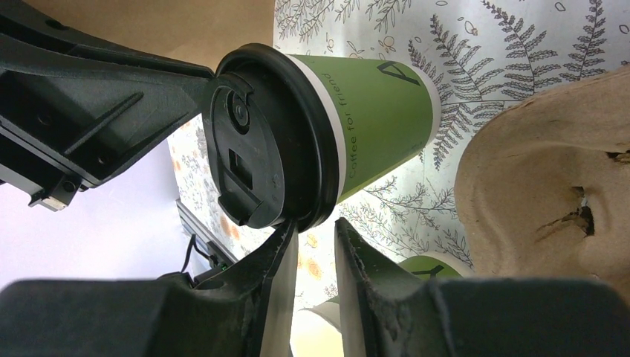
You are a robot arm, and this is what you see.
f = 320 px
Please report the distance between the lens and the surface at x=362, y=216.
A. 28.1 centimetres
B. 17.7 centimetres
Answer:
A
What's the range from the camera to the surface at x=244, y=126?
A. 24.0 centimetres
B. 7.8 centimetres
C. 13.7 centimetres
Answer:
C
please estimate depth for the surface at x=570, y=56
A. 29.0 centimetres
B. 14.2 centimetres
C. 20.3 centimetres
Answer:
B
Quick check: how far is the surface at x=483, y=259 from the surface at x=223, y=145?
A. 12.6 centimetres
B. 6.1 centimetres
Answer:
A
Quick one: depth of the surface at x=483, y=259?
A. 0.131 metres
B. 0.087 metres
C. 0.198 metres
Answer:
A
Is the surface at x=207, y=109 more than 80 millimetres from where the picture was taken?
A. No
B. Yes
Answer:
B
